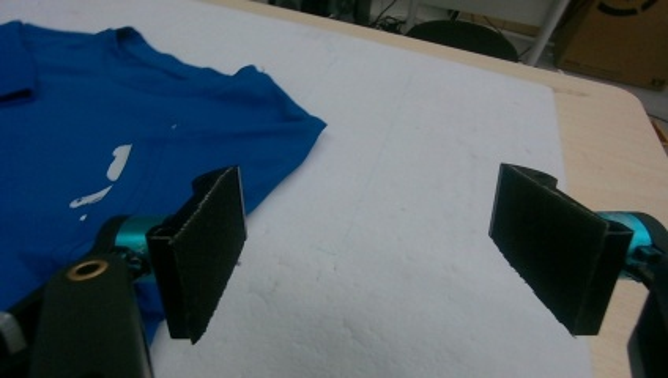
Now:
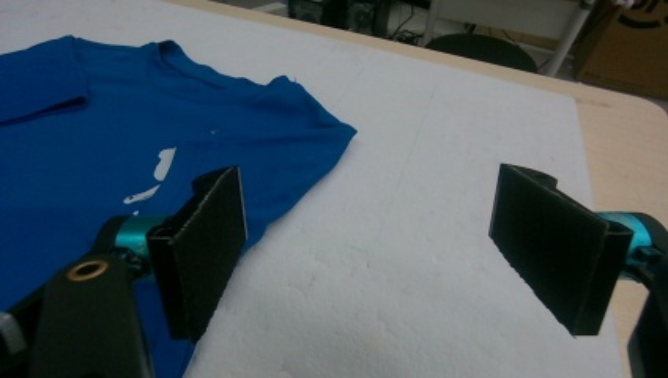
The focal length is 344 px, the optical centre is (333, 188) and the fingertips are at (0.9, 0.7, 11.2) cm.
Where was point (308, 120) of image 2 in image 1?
[276, 113]
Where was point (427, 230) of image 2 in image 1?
[398, 229]
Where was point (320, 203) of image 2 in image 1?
[286, 203]
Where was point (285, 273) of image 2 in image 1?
[247, 278]
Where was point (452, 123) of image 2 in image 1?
[427, 115]
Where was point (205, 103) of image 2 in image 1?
[166, 95]
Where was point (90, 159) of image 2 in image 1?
[36, 159]
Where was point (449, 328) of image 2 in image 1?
[418, 333]
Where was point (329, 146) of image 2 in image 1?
[297, 141]
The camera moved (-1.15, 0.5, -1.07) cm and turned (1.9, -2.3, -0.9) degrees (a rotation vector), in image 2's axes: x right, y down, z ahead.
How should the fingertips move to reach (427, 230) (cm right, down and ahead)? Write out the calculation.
Same point in image 1: (398, 229)
Lens distortion: small
Without the rotation = (398, 229) rotated by (-1.9, 2.3, 0.9) degrees = (412, 242)
Disparity in x = 412 - 427 = -15 px
Pixels from centre = 412 - 333 = 79 px
Depth = (focal length · move right - pixels from centre · move ahead) / disparity = (344 · (-1.15) - 79 · (-1.07)) / (-15) = (-395.6 - (-84.53)) / (-15) = -311.07 / (-15) = 20.7 cm
Right of the camera = (x - centre x) · depth / focal length = (427 - 333) · 20.7 / 344 = 5.7 cm
Down from the camera = (y - centre y) · depth / focal length = (230 - 188) · 20.7 / 344 = 2.5 cm
Offset = (right, down, depth) - fingertips = (5.7, 2.5, 20.7) - (0.9, 0.7, 11.2) = (4.8, 1.8, 9.5) cm
Between the fingers? no
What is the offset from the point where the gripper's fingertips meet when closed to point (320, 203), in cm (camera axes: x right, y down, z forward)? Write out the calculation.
Same point in image 1: (286, 203)
Lens distortion: small
Without the rotation = (286, 203) rotated by (-1.9, 2.3, 0.9) degrees = (300, 214)
Disparity in x = 300 - 320 = -20 px
Pixels from centre = 300 - 333 = -33 px
Depth = (focal length · move right - pixels from centre · move ahead) / disparity = (344 · (-1.15) - (-33) · (-1.07)) / (-20) = (-395.6 - 35.31) / (-20) = -430.91 / (-20) = 21.5 cm
Right of the camera = (x - centre x) · depth / focal length = (320 - 333) · 21.5 / 344 = -0.8 cm
Down from the camera = (y - centre y) · depth / focal length = (203 - 188) · 21.5 / 344 = 0.9 cm
Offset = (right, down, depth) - fingertips = (-0.8, 0.9, 21.5) - (0.9, 0.7, 11.2) = (-1.7, 0.2, 10.3) cm
Between the fingers? no
